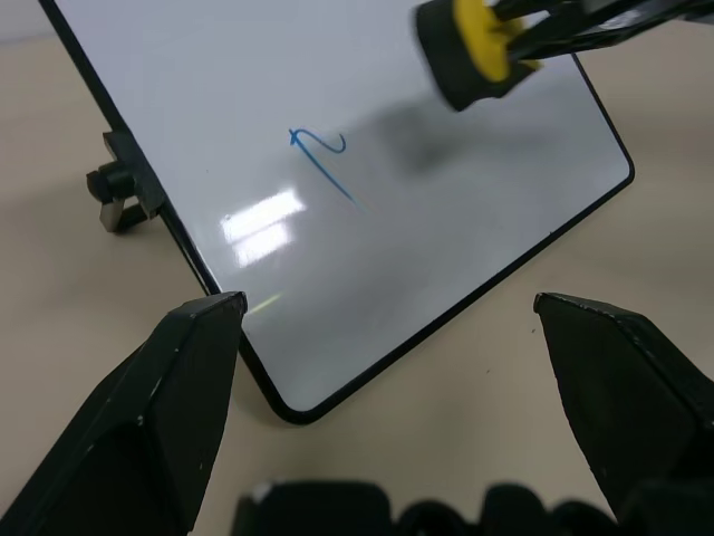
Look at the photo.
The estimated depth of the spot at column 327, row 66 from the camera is 21.4cm.
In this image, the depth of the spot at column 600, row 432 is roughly 7.7cm.
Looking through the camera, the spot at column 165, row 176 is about 17.9cm away.
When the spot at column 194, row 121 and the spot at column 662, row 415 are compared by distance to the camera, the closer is the spot at column 662, row 415.
